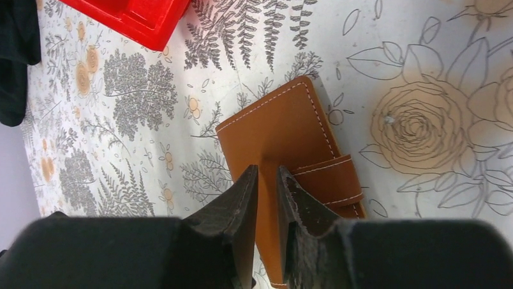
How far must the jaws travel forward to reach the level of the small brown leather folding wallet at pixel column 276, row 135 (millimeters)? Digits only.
17
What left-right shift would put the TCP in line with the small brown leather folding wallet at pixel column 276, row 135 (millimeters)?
right: 5
